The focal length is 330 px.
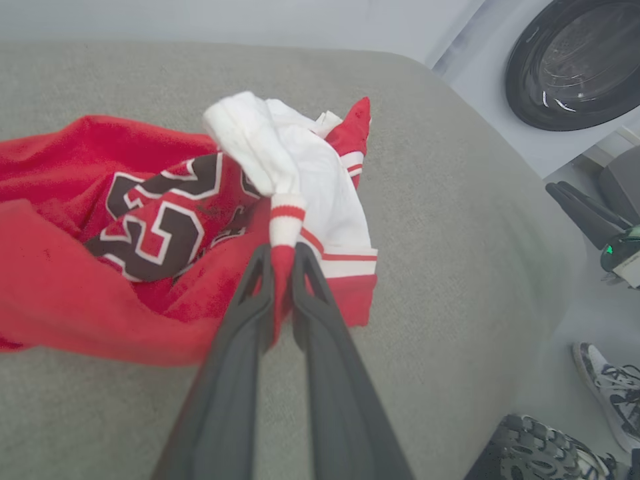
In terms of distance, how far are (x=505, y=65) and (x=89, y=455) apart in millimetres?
1278

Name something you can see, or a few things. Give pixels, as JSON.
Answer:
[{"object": "washing machine door", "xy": [596, 59]}]

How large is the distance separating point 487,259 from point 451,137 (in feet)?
0.64

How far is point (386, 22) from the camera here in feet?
2.42

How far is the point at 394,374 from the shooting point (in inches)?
9.73

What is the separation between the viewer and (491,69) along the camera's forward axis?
1034mm

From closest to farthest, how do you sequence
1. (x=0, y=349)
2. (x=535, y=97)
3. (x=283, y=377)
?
1. (x=0, y=349)
2. (x=283, y=377)
3. (x=535, y=97)

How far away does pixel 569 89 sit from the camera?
1.02 meters

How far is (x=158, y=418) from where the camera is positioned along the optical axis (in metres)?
0.16

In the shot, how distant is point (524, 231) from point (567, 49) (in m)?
0.89

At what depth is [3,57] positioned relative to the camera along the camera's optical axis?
0.784 feet

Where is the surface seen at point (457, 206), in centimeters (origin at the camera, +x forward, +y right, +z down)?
(38.2, 15.4, -3.9)

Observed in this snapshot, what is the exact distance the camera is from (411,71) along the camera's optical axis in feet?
1.76

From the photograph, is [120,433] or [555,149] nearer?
[120,433]

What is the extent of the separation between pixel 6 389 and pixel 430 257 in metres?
0.31

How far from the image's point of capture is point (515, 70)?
3.335 feet

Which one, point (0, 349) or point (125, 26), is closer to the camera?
point (0, 349)

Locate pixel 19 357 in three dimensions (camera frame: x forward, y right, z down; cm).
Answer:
(14.7, -14.7, 5.8)
